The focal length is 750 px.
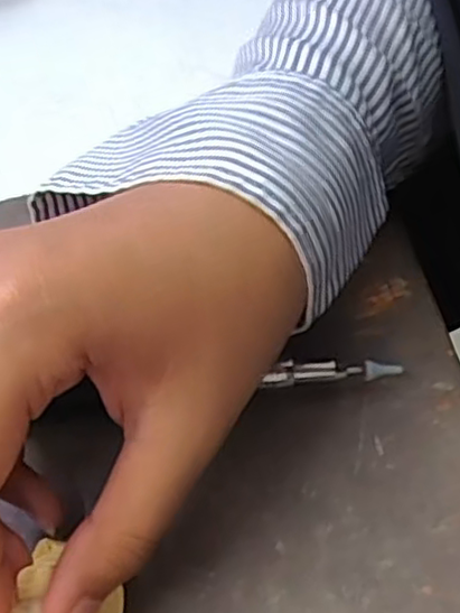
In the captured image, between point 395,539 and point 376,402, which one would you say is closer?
point 395,539

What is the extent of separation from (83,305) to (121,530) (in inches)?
2.07

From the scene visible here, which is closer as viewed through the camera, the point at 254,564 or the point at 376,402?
the point at 254,564

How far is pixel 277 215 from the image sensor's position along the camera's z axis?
177mm

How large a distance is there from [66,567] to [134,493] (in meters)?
0.023

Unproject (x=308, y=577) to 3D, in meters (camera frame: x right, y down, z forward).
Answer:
(0.021, 0.073, 0.200)

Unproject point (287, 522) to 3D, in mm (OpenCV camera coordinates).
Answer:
(16, 61, 211)

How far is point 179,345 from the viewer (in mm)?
159

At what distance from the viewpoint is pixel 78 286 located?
0.149m

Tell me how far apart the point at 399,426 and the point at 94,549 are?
0.356ft

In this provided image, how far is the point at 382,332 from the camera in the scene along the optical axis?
257mm

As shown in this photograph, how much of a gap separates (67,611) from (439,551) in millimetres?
103

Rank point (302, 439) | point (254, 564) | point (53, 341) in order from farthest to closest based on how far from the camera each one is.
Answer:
1. point (302, 439)
2. point (254, 564)
3. point (53, 341)

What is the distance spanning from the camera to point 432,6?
0.277 meters

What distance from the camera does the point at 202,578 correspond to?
199 mm

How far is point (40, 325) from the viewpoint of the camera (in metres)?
0.144

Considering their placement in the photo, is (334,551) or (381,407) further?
(381,407)

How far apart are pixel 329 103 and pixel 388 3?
0.316 feet

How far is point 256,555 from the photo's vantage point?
8.03 inches

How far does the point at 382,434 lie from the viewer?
23.1cm

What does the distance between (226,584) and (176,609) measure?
0.049ft

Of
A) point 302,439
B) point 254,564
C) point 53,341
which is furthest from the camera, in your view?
point 302,439

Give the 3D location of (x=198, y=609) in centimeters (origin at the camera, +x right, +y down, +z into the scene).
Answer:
(-0.8, 7.9, 19.3)
